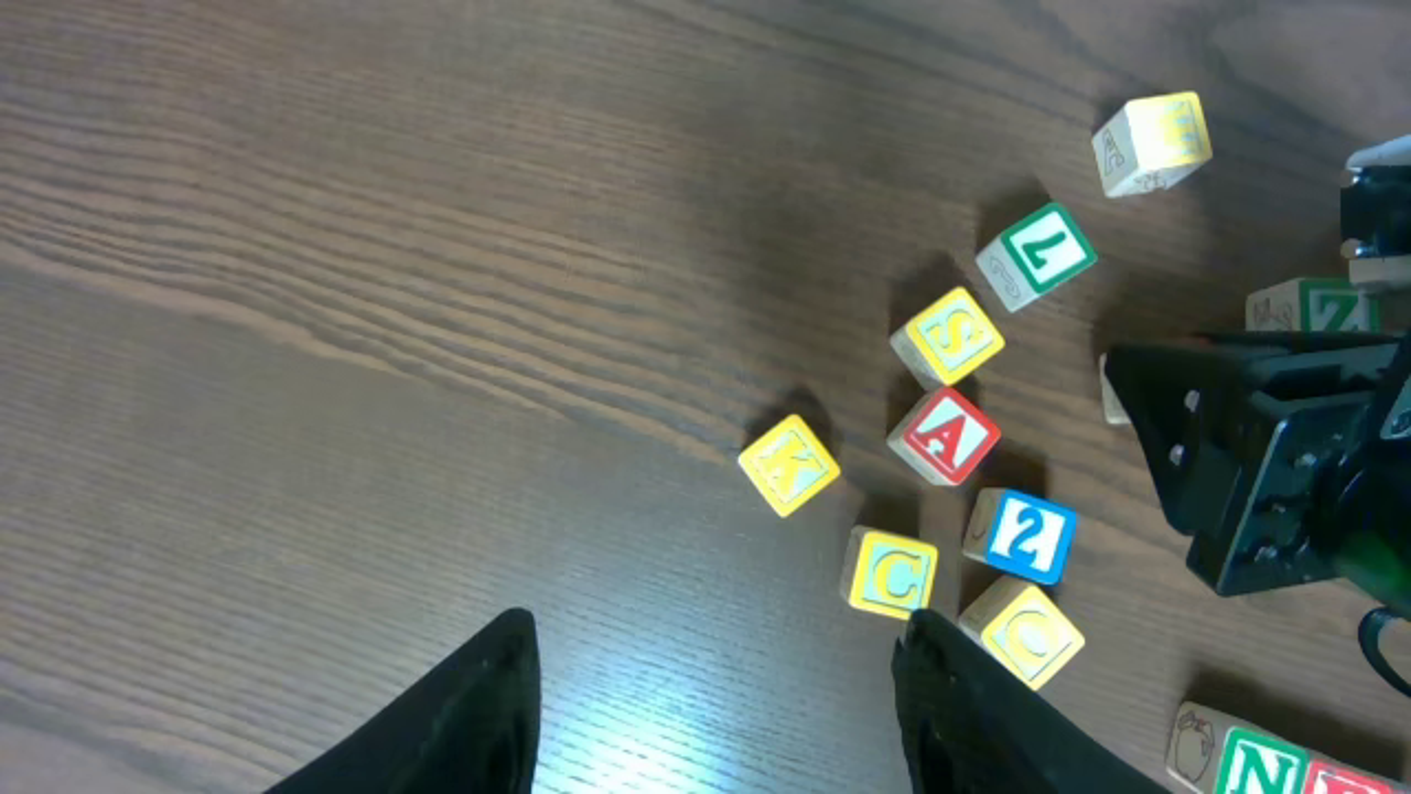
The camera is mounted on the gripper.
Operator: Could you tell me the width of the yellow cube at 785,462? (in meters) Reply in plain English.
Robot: The yellow cube at 785,462 has a width of 0.030 m.
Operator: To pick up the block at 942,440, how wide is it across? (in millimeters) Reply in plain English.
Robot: For the block at 942,440, the width is 33 mm.
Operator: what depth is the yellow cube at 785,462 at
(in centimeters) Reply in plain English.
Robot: Along the camera's viewing axis, the yellow cube at 785,462 is 28.1 cm out.
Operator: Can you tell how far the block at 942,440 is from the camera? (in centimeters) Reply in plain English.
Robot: The block at 942,440 sits 28.0 cm from the camera.
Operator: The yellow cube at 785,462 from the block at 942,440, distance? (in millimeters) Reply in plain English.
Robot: The actual distance between the yellow cube at 785,462 and the block at 942,440 is close to 62 mm.
